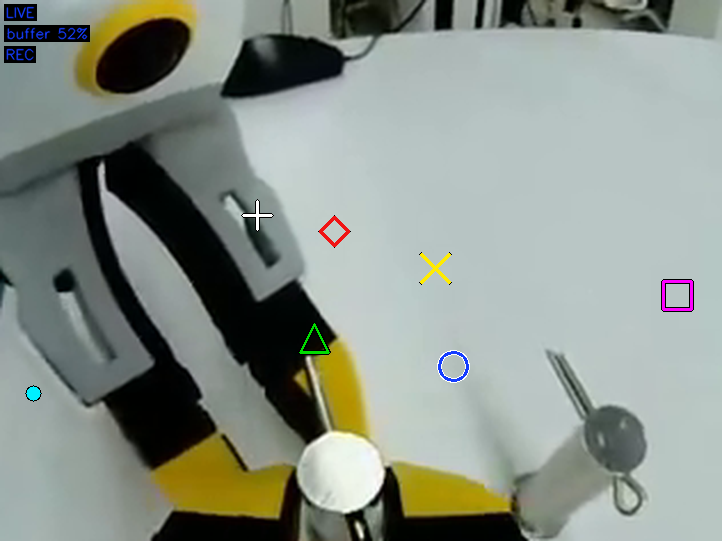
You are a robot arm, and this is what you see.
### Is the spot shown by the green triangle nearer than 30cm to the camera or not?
Yes.

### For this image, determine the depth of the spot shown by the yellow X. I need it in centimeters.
23.0

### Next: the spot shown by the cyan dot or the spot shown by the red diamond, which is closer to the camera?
spot shown by the cyan dot

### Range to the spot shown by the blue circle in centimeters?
19.3

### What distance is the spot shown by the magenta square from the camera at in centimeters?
21.8

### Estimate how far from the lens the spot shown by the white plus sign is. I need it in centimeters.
14.2

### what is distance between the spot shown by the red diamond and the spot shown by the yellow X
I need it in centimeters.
5.5

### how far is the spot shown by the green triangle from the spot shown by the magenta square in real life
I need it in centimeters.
19.8

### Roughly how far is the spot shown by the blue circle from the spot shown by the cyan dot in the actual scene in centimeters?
18.5

